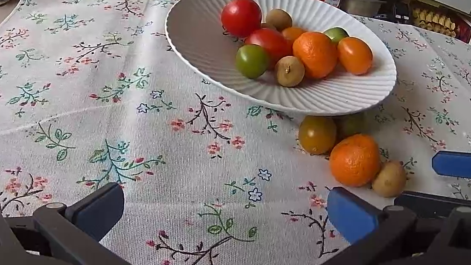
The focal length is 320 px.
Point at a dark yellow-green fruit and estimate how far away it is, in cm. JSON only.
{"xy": [317, 134], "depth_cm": 21.7}
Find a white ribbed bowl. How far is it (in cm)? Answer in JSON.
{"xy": [193, 36], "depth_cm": 26.7}
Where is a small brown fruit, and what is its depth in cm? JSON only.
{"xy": [389, 179], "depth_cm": 19.3}
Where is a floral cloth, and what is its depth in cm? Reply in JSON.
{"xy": [65, 100], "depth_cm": 22.9}
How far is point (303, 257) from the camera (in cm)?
16.6
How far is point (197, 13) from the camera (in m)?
0.292
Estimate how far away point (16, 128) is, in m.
0.201
